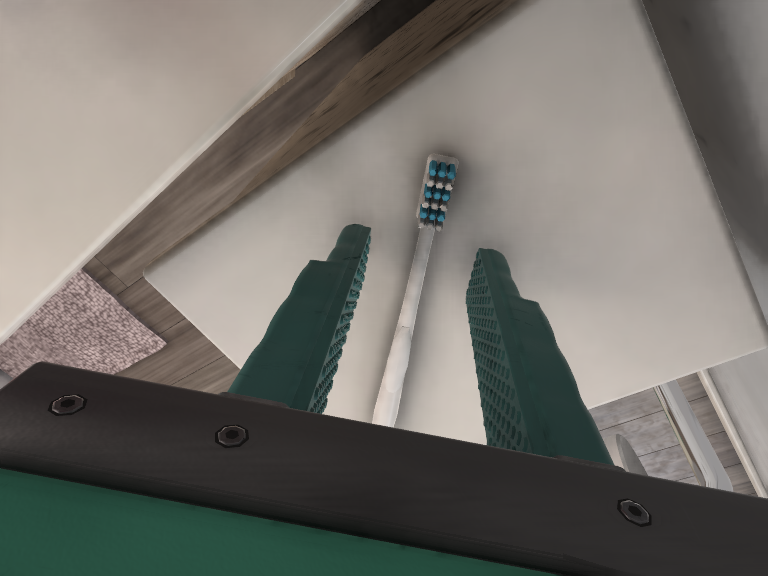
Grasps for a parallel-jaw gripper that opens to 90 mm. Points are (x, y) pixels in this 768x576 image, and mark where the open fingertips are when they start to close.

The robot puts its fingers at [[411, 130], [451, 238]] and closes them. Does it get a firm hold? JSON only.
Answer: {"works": true}

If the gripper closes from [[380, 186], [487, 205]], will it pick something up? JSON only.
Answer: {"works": true}

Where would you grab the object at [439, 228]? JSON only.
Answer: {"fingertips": [[394, 178], [478, 194]]}

